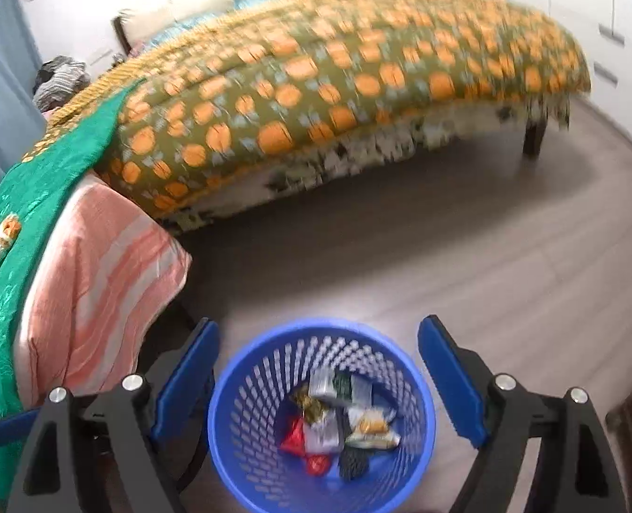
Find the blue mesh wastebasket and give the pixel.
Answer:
[245,390]

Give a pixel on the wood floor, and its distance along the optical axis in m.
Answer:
(505,267), 0.569 m

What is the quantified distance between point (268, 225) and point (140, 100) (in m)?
0.472

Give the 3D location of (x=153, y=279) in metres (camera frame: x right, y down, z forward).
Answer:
(-0.271, 0.040, 0.431)

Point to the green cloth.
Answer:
[48, 191]

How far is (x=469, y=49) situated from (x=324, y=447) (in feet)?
2.449

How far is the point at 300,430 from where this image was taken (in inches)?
16.75

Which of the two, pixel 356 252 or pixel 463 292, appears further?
pixel 356 252

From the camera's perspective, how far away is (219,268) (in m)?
0.744

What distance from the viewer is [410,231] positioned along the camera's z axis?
0.683m

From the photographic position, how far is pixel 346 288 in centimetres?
63.6

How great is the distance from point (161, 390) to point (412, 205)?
29.12 inches

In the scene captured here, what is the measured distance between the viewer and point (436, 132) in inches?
22.39

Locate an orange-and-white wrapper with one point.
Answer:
[3, 238]

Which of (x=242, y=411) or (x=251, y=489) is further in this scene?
(x=242, y=411)

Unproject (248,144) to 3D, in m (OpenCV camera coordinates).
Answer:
(-0.103, -0.169, 0.411)

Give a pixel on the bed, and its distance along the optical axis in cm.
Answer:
[340, 92], 39.4 cm

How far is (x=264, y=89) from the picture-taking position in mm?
399

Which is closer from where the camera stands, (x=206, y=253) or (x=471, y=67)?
(x=471, y=67)

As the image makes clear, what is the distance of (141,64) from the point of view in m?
0.785

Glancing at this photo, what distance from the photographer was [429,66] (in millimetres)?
385

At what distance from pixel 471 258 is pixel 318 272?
0.359 metres
